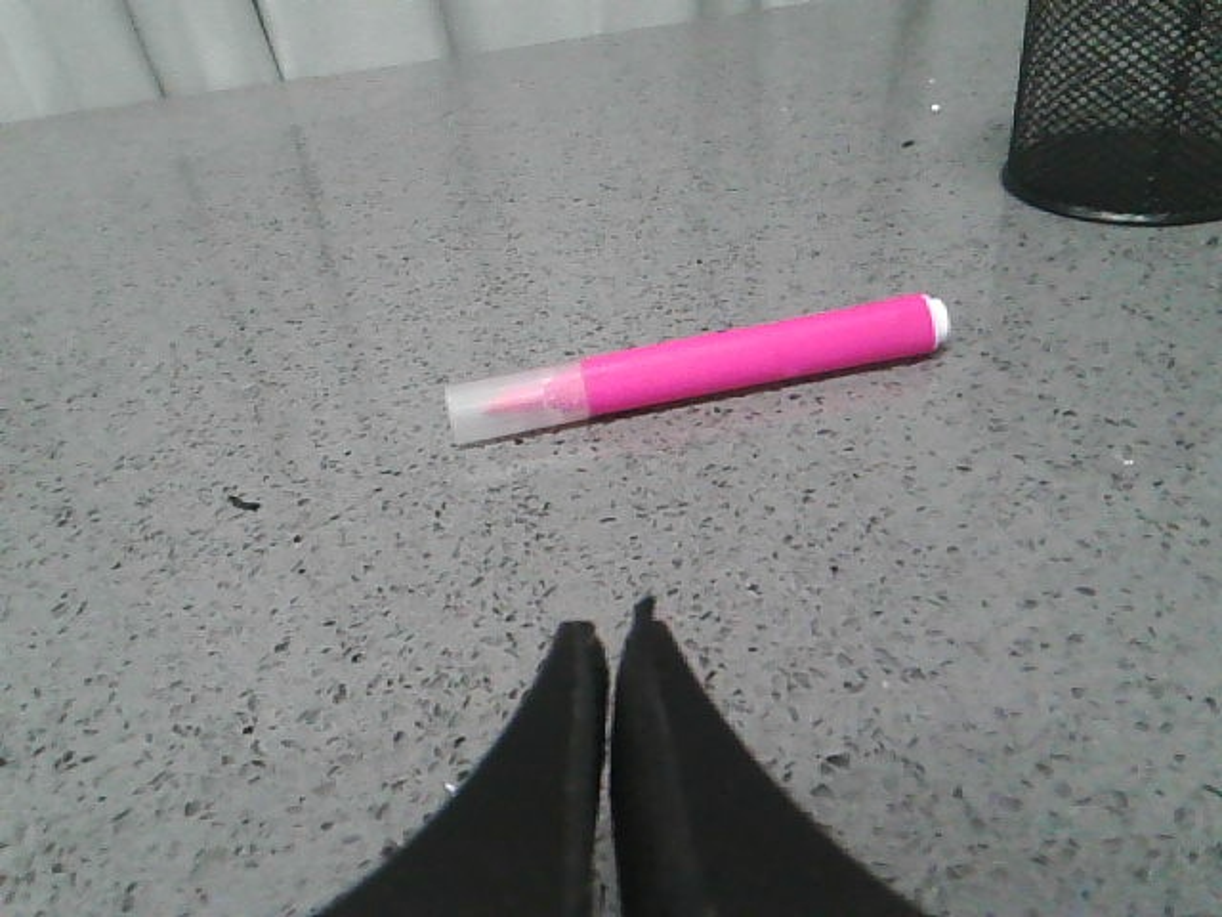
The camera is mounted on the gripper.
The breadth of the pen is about 1.5 centimetres.
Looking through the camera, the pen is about 23.4 centimetres away.
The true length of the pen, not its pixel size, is 13.0 centimetres.
